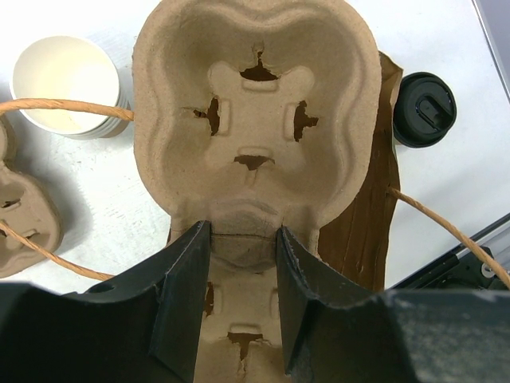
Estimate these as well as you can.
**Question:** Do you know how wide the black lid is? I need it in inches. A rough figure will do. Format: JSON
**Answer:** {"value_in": 3}

